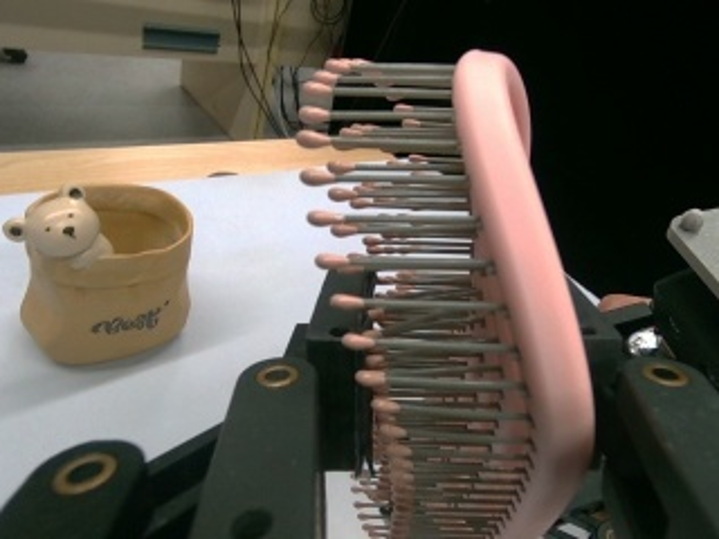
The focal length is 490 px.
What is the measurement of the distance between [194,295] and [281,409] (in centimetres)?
29.7

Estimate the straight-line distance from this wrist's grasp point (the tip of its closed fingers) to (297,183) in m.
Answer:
0.405

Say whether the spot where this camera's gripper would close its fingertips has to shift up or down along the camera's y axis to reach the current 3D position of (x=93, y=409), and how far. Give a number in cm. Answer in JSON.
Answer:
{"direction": "down", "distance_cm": 6.6}

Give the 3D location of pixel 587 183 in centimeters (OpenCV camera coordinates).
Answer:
(58.0, -22.0, 120.2)

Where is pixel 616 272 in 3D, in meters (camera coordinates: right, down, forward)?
(0.651, 0.009, 1.191)

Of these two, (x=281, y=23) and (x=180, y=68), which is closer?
(x=281, y=23)

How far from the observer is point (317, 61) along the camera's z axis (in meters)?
1.704

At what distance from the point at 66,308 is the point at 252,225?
0.189 meters

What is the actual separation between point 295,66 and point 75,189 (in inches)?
62.28

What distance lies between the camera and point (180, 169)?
0.493m

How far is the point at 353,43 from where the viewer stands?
1433 mm

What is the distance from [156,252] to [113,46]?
1333 mm

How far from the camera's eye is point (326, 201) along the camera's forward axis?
0.488m

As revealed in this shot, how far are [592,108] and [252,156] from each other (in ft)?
3.106

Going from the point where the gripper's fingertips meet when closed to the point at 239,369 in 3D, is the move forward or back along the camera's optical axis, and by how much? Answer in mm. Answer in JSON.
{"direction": "forward", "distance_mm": 192}

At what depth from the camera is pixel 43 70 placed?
1.822 metres

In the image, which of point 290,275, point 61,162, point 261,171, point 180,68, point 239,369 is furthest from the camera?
point 180,68

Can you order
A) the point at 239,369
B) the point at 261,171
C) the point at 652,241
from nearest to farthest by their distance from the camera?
1. the point at 239,369
2. the point at 261,171
3. the point at 652,241

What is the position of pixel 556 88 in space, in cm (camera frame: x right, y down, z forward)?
(50.6, -46.5, 121.9)

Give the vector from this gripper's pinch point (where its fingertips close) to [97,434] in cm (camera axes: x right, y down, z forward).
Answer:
(-14.7, 7.5, 13.8)

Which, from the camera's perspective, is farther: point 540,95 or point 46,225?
point 540,95

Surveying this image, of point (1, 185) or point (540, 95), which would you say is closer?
point (1, 185)

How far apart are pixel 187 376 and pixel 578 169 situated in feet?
3.876

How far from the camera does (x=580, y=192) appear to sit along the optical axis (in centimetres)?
122.2

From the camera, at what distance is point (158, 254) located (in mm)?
254

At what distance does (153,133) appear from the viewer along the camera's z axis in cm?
171.3

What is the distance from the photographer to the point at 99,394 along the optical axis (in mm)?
269
